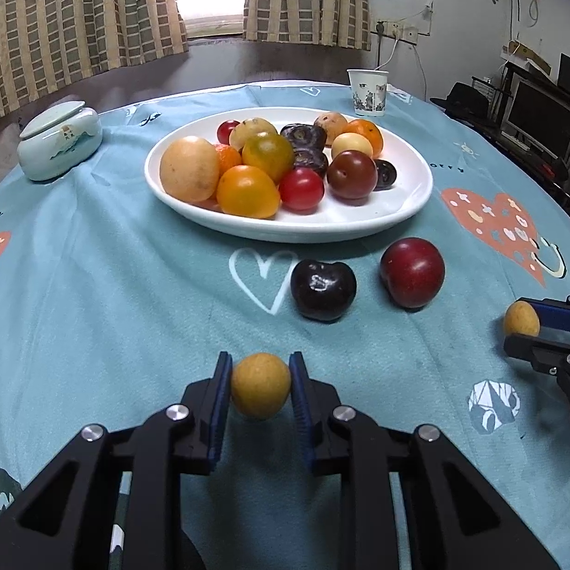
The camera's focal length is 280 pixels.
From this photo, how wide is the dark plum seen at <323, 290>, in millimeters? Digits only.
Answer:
35
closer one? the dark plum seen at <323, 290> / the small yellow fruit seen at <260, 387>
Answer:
small yellow fruit
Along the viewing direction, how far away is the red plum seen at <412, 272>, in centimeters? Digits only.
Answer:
13.5
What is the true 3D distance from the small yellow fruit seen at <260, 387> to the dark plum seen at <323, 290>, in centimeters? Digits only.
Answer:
6.1
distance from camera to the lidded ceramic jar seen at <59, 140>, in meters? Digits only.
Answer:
0.258
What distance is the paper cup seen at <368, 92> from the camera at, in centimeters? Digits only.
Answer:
35.6
